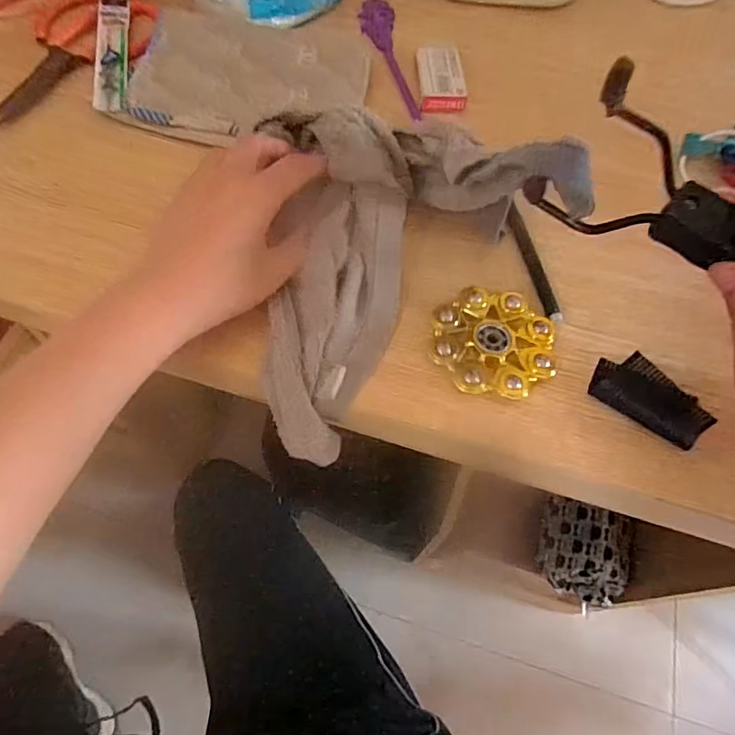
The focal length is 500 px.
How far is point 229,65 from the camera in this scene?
425mm

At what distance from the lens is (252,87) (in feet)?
1.385

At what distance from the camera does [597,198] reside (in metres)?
0.504

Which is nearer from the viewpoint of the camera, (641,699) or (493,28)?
(493,28)

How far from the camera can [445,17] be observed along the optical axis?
53.5 centimetres

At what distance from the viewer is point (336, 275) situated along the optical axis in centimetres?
31.6

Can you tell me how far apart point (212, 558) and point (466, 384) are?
1.207ft

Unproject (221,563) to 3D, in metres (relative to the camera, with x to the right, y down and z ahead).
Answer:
(-0.154, 0.206, 0.520)

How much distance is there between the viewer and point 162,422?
46.36 inches

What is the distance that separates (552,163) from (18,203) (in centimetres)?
36.6

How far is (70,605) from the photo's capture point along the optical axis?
105.1cm

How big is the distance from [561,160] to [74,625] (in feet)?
4.127

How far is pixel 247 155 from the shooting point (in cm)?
29.2

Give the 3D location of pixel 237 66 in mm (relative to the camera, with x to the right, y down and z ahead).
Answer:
(-109, -251, 426)

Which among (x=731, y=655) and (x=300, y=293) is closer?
(x=300, y=293)

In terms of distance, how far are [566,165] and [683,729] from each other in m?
1.013

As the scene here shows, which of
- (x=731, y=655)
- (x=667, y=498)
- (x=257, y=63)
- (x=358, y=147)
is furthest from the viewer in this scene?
(x=731, y=655)

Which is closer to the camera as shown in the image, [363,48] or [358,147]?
[358,147]

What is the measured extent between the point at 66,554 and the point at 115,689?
310 mm

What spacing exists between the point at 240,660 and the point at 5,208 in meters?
0.448

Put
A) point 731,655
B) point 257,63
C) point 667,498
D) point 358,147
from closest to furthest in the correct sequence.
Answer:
1. point 667,498
2. point 358,147
3. point 257,63
4. point 731,655

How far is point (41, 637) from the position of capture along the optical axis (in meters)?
0.740

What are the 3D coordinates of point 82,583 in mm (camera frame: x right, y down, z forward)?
(-621, 471, 1073)
